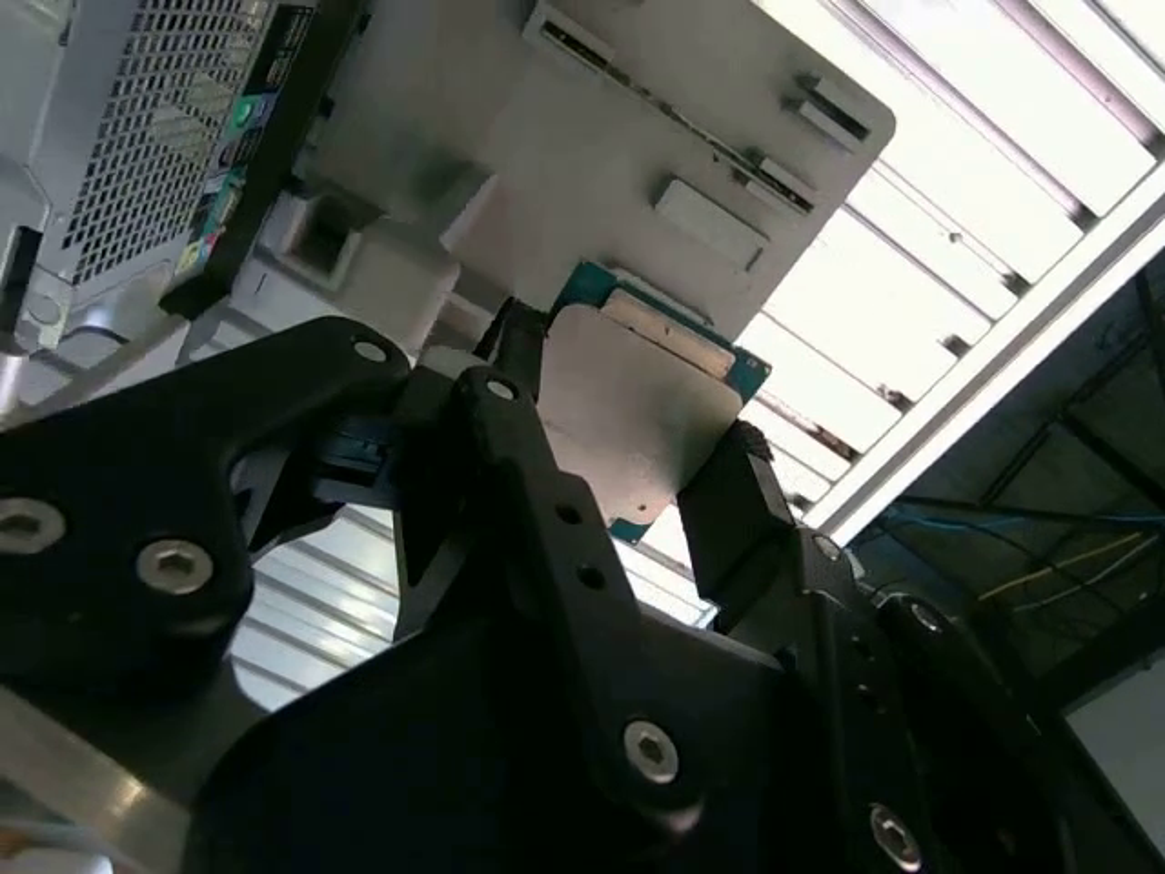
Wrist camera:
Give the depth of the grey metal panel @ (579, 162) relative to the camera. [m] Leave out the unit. 0.326
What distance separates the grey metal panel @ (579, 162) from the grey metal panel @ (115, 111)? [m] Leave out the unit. 0.185
